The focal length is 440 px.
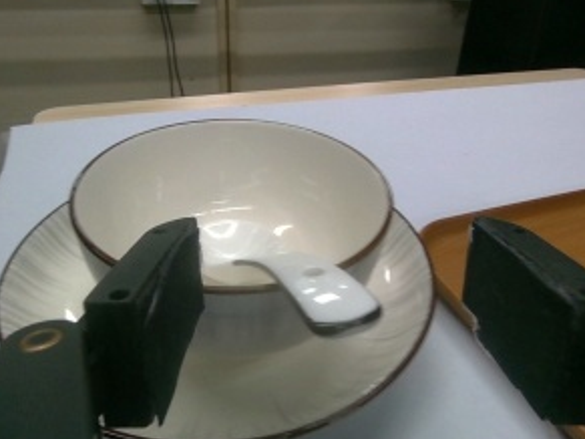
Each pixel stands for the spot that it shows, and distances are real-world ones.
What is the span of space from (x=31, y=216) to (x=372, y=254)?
0.221m

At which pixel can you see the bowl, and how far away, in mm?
[232,194], 204 mm

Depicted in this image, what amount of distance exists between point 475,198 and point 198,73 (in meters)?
1.243

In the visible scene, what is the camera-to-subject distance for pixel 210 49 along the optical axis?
135.8 cm

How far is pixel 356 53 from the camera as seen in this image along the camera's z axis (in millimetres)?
1589

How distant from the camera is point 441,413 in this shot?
0.547 ft

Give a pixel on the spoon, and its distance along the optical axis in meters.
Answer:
(308, 286), 0.104 meters

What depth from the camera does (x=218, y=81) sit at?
1.423 meters

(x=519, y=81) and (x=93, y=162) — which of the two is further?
(x=519, y=81)

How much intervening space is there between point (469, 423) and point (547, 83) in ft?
1.682

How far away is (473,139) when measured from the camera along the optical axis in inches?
15.18

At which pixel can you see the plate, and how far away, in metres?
(218, 379), 0.163 metres

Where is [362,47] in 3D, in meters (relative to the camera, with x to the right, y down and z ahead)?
(0.256, -0.626, 1.585)

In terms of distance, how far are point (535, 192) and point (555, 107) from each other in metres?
0.210

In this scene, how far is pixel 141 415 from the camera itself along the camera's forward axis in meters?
0.071

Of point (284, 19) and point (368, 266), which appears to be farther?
point (284, 19)

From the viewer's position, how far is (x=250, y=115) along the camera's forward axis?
1.313ft

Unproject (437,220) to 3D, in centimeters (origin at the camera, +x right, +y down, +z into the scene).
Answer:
(8.5, 0.1, 25.5)

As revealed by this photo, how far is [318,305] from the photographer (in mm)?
97
